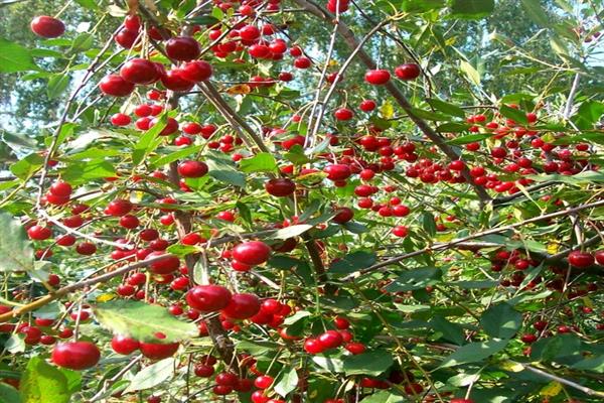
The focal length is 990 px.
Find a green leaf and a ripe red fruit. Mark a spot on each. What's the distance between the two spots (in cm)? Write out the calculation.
Green leaf: pixel (143, 321), depth ≈ 36.3 cm
Ripe red fruit: pixel (76, 355), depth ≈ 38.1 cm
Gap in the image plane ≈ 3.3 cm
Depth gap = 38.1 − 36.3 = 1.8 cm
Total distance = √(gap in the image plane² + depth gap²) = √(3.3² + 1.8²) = 3.8 cm
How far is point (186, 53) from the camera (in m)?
0.470
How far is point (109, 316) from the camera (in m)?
0.365
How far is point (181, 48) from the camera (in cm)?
46.9
